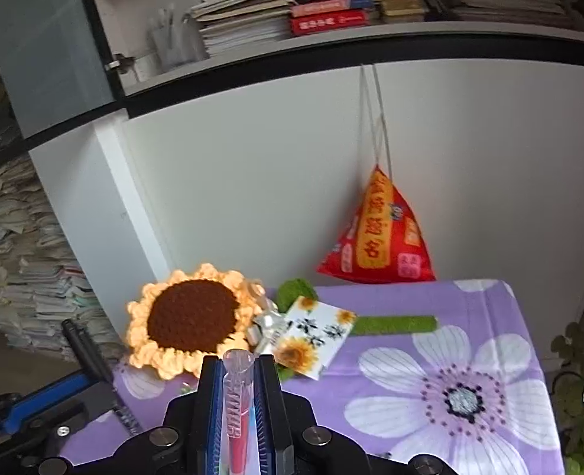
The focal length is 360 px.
The direct distance between the sunflower card at pixel column 314, row 335 and the spot at column 90, row 458 works out to 0.325 m.
Depth comparison of the spot at column 186, row 174 and the sunflower card at pixel column 314, row 335: the farther is the spot at column 186, row 174.
In this image, the spot at column 466, row 238 is behind the spot at column 490, row 355 by roughly 0.318 m.
The Euclidean distance from the spot at column 186, row 174 to the spot at column 466, row 238 measures 0.600 m.
The spot at column 430, row 171 appears at a camera distance of 0.651 m.
Looking through the camera, the spot at column 90, row 458 is about 0.333 m away.
